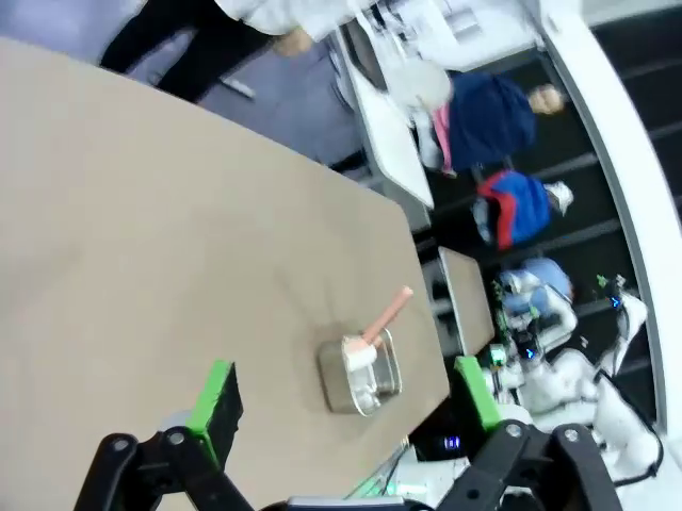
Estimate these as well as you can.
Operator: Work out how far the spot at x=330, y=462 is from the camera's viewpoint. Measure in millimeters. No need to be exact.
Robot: 525 millimetres
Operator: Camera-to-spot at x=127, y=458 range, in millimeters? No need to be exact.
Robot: 81 millimetres
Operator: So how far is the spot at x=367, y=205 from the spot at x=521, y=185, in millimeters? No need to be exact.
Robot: 2500 millimetres
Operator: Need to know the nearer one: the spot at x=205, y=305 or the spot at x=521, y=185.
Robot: The spot at x=205, y=305
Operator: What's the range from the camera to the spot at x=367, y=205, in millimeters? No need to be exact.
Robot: 951 millimetres
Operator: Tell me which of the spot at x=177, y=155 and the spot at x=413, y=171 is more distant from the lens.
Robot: The spot at x=413, y=171
